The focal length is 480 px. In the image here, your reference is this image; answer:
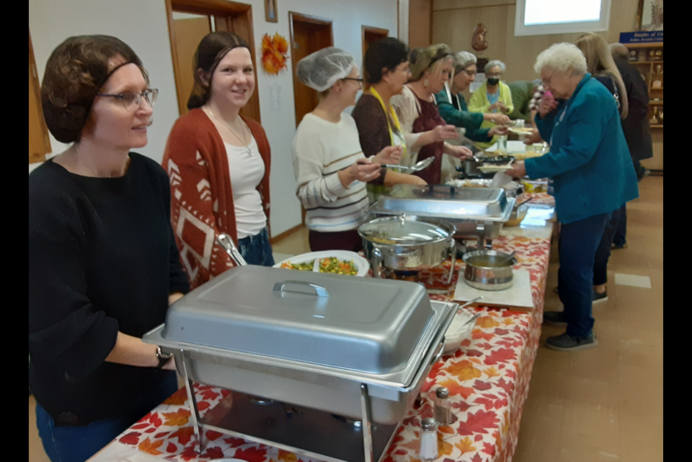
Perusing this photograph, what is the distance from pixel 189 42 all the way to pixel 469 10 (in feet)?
13.1

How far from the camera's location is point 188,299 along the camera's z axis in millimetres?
721

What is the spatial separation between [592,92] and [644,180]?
14.3ft

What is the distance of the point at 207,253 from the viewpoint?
3.72ft

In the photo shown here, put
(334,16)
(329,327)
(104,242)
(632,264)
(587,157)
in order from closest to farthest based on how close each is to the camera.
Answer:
(329,327), (104,242), (587,157), (632,264), (334,16)

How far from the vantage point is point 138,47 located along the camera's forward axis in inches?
92.0

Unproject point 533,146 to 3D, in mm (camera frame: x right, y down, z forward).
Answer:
(1307, -592, 3344)

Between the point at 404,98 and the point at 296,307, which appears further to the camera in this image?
the point at 404,98

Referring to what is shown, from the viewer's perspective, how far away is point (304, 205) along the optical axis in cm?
160

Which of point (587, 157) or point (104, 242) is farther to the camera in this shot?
point (587, 157)

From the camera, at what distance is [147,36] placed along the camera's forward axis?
2383 mm

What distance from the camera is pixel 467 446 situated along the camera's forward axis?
2.45 ft

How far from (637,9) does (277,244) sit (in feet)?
15.9

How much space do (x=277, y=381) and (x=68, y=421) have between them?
42 centimetres

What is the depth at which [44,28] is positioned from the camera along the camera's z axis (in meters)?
1.85

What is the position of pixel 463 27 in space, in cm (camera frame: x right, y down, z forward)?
(150, -259, 608)

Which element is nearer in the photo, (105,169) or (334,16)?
(105,169)

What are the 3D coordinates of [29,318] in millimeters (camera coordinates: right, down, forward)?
(-442, 122, 668)

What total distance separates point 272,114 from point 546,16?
159 inches

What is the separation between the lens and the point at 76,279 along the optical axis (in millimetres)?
712

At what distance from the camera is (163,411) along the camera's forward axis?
0.85m

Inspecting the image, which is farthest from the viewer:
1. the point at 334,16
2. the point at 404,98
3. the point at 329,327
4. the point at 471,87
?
the point at 471,87

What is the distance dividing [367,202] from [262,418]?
1072mm
